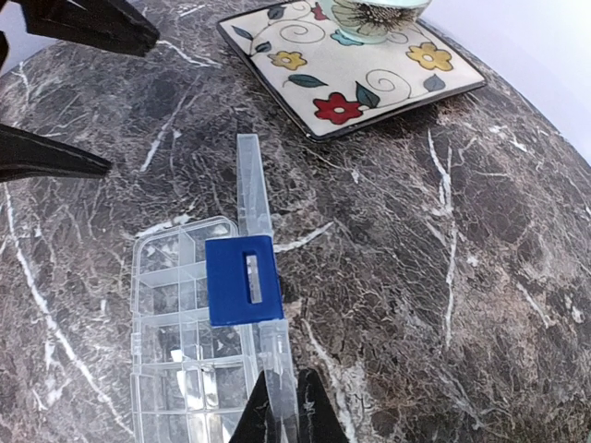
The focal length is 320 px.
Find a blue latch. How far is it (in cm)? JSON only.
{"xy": [233, 306], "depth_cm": 8.0}
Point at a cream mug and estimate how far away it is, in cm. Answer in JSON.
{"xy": [366, 22], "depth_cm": 23.3}
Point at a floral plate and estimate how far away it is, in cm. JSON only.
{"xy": [337, 83], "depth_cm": 24.8}
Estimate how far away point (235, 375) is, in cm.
15.8
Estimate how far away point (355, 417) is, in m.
0.146
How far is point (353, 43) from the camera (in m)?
0.279
